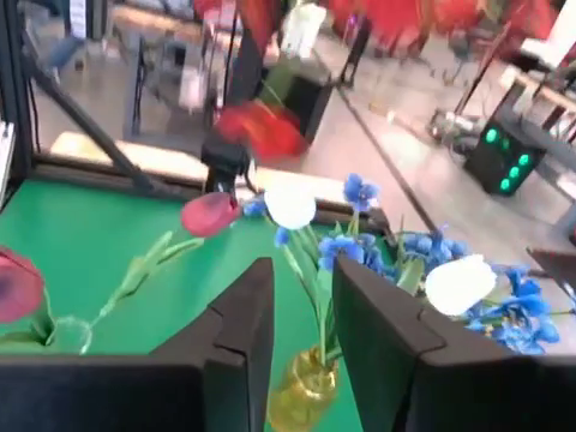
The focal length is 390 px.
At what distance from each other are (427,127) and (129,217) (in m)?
4.14

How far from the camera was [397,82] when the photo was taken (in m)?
5.21

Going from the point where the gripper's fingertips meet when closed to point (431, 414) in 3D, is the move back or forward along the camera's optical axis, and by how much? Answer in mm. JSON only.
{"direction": "back", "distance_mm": 52}

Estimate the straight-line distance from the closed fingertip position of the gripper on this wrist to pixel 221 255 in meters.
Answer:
0.58

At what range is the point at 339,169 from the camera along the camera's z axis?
2.98 m

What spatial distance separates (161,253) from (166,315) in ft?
0.84

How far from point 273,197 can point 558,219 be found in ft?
12.48

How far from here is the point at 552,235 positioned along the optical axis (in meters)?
3.15

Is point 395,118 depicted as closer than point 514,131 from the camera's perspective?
No

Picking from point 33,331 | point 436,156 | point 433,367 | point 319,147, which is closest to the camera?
point 433,367

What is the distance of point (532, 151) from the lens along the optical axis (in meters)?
3.21

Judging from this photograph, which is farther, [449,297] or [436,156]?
[436,156]

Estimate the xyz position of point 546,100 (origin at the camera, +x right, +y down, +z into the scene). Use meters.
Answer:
(2.138, -0.962, 3.355)

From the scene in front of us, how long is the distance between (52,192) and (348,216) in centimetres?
60.3

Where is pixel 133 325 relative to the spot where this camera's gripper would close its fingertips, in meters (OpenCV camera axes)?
(-0.213, 0.132, 0.404)

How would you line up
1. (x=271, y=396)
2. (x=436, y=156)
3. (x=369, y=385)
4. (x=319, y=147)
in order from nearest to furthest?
1. (x=369, y=385)
2. (x=271, y=396)
3. (x=319, y=147)
4. (x=436, y=156)

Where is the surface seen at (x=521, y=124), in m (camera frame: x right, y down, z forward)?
(2.000, -0.791, 3.467)

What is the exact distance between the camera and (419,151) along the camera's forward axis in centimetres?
369.7

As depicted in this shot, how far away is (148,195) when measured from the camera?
0.73 metres

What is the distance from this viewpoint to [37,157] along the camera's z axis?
2.253 ft

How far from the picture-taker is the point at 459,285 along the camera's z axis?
274 millimetres

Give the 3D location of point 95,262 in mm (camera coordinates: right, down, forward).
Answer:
(-298, 71, 576)

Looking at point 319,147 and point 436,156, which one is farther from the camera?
point 436,156

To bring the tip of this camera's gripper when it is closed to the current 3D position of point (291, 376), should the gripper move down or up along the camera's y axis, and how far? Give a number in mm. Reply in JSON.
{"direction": "down", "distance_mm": 166}

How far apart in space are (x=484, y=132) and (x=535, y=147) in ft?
1.61

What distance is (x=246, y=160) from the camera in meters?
0.69

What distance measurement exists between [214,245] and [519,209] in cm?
335.2
